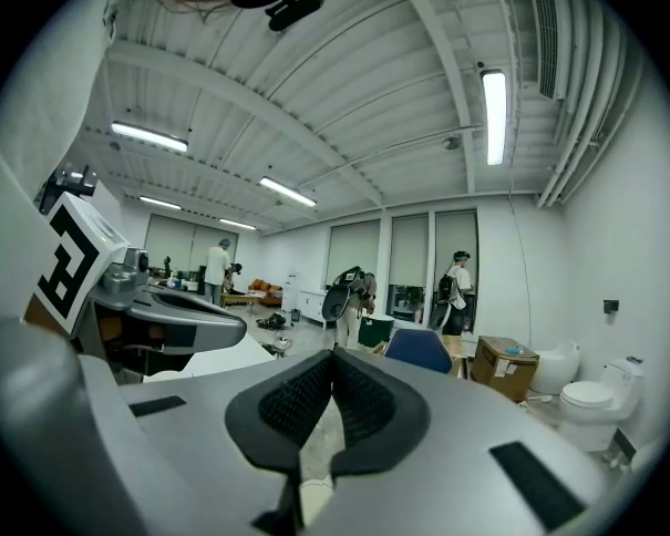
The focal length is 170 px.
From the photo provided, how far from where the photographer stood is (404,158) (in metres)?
2.153

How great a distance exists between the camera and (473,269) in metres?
2.412

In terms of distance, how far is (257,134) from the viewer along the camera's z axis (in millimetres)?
1893

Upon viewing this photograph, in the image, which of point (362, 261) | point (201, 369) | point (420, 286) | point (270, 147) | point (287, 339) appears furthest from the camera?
point (362, 261)

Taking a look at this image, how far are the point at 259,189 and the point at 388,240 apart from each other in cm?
303.5

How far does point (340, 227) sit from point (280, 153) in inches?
97.71

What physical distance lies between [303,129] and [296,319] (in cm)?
393.7

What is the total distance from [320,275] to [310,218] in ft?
5.219

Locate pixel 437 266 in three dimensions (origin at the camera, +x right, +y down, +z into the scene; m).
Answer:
(1.894, -0.032, 2.838)

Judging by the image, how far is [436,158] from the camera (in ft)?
6.532

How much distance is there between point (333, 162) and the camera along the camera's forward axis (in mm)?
2250

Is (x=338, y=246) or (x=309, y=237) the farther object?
(x=309, y=237)

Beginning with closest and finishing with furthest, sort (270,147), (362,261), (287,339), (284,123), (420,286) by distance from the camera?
(284,123)
(270,147)
(287,339)
(420,286)
(362,261)

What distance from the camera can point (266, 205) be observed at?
173.51 inches

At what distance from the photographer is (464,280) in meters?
2.124

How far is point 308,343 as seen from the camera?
2.702 metres

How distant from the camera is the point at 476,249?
2414mm

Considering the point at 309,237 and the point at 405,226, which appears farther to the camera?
the point at 309,237

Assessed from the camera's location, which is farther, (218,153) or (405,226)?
(405,226)

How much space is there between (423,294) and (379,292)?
0.887 metres

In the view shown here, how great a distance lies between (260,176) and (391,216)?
112.86 inches

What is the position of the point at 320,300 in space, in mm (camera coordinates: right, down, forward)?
(-332, 758, 3848)

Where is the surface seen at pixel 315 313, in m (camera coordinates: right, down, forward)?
(-0.473, 1.098, 3.926)
